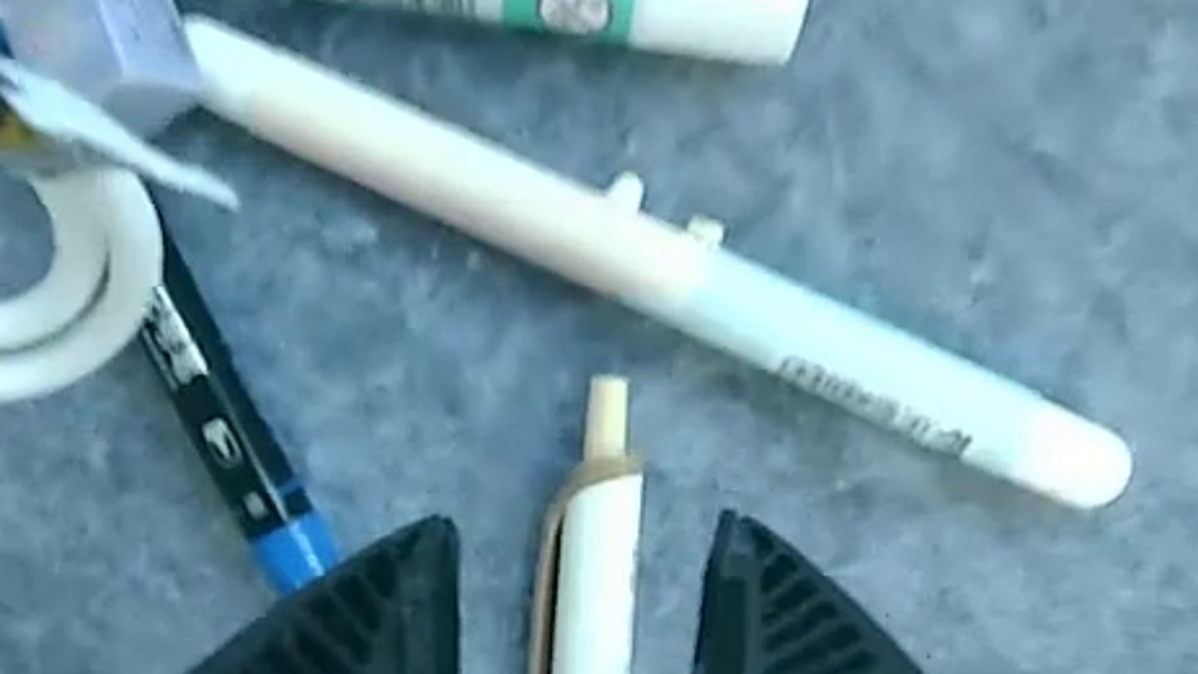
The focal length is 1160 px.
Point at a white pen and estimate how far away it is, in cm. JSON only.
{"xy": [442, 171], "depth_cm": 15.7}
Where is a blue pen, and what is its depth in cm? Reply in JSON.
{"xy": [231, 432], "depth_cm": 15.7}
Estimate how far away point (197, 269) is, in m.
0.167
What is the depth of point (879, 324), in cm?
15.8
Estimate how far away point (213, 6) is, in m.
0.168
